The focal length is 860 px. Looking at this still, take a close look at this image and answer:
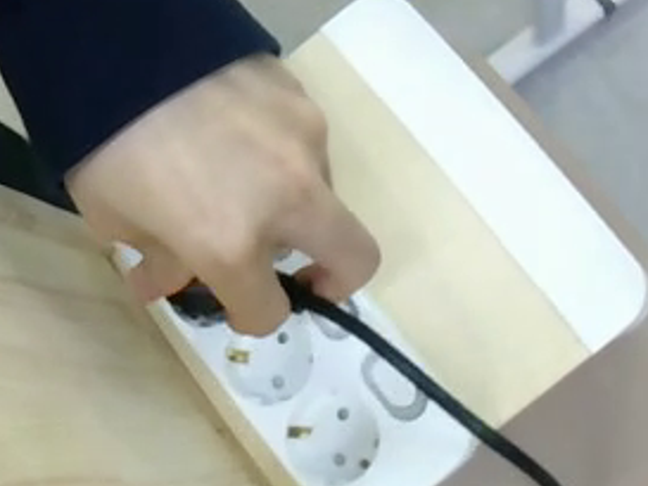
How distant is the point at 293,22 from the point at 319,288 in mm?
1252

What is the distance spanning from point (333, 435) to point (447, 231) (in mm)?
106

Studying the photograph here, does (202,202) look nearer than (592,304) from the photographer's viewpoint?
Yes

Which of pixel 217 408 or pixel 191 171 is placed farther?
pixel 217 408

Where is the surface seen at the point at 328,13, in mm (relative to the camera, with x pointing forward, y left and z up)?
(1476, -5, 405)

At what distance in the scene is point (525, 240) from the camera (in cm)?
36.8

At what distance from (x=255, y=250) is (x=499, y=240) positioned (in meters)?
0.144

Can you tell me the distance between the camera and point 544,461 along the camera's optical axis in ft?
1.306

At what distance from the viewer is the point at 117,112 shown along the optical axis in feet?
0.847

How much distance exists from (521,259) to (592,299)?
0.036 m

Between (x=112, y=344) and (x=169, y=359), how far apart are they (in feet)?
0.159

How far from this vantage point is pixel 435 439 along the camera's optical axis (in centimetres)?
32.4

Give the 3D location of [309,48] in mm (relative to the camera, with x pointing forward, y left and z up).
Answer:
(412, 8, 95)

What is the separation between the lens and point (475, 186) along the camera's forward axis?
1.242 ft

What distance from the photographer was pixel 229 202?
26.1 cm

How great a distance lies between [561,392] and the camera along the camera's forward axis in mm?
402

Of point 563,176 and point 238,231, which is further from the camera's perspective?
point 563,176

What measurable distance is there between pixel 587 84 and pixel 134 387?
1.158 meters

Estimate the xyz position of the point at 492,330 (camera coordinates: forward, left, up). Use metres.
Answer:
(0.365, -0.073, -0.038)

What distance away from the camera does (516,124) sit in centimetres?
37.9

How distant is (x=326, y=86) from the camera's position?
40.6 cm
